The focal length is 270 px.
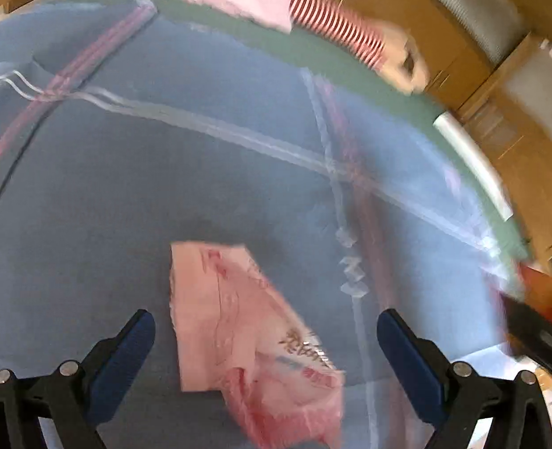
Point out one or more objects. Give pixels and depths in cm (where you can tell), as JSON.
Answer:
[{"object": "red wrapper", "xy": [538, 283]}, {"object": "blue striped bedspread", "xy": [143, 198], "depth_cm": 17.1}, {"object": "crumpled pink wrapper", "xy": [249, 345]}]

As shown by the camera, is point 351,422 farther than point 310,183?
No

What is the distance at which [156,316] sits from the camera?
13.7 centimetres

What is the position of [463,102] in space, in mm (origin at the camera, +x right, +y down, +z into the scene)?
(1217, -798, 1327)

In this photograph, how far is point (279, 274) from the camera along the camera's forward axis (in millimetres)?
193

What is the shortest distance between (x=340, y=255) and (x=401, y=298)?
0.08 meters

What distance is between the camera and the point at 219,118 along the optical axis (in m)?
0.26

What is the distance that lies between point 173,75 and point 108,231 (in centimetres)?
21.0

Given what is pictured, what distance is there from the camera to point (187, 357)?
0.417ft

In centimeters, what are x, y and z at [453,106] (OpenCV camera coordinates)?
(114.3, -76.8, 136.1)

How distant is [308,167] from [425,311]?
20.1 cm

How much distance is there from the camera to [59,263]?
0.398ft

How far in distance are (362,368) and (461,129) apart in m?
1.62

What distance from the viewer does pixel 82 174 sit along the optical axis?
15.6 cm

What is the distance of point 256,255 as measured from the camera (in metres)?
0.19

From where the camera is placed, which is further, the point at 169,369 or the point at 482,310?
the point at 482,310

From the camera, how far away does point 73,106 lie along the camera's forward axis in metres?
0.18

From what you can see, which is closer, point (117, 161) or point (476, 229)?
point (117, 161)
